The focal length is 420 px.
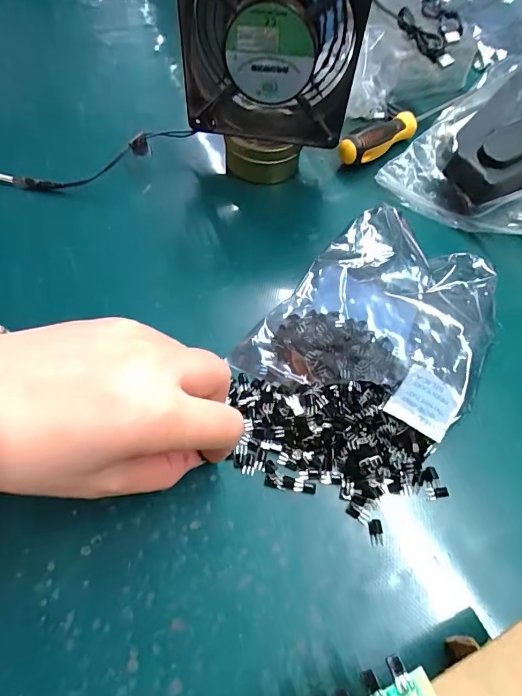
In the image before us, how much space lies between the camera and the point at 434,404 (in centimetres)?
24.2

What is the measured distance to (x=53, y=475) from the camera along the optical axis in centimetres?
15.5

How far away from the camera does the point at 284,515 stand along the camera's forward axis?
0.223 m

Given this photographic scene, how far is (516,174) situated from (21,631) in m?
0.420

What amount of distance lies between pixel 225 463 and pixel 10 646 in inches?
4.90

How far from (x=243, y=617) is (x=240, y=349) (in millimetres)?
144

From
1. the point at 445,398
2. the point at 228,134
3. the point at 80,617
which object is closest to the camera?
the point at 80,617

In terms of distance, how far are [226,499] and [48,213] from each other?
290mm

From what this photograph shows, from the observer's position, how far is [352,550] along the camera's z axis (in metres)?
0.217

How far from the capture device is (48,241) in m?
0.393

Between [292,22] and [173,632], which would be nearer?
[173,632]

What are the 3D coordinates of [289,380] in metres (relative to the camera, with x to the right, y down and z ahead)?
(0.017, 0.020, 0.258)

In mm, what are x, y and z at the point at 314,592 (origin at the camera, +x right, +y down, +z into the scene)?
(26, 119, 205)

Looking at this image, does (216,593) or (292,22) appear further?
(292,22)

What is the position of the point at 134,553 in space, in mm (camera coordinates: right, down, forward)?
(-63, 102, 211)

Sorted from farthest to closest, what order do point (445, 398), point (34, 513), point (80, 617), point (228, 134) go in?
1. point (228, 134)
2. point (445, 398)
3. point (34, 513)
4. point (80, 617)

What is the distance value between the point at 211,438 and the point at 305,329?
0.118 m

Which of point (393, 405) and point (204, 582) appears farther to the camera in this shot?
point (393, 405)

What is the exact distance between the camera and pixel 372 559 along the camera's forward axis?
0.215 metres

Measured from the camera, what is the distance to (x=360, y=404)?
247mm

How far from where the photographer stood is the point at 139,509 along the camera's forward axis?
222mm

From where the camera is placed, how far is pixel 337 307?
11.55 inches

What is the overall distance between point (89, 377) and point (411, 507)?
17.8 centimetres
